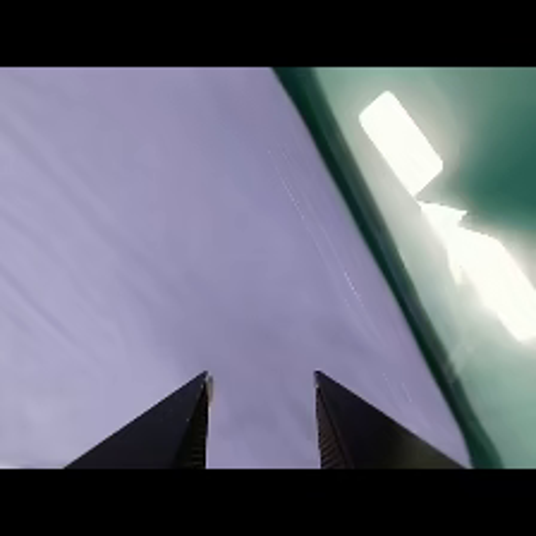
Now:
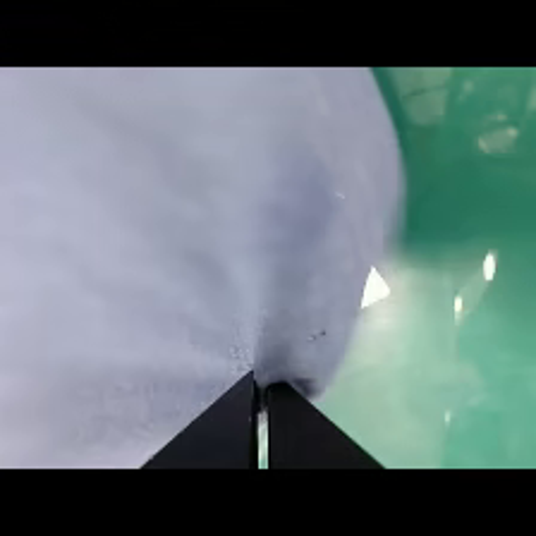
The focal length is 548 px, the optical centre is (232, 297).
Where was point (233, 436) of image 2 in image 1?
on the gripper
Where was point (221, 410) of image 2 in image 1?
on the gripper
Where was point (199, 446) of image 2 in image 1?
on the gripper
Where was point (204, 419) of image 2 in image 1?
on the gripper
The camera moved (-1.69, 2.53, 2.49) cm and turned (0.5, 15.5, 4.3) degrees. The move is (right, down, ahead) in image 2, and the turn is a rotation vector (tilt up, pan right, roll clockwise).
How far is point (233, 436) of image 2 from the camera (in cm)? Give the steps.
Match in image 1: it moves with the camera, so can't triangulate
Estimated depth ≈ 14.3 cm
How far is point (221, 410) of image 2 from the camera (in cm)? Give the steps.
Match in image 1: it moves with the camera, so can't triangulate
Estimated depth ≈ 16.3 cm
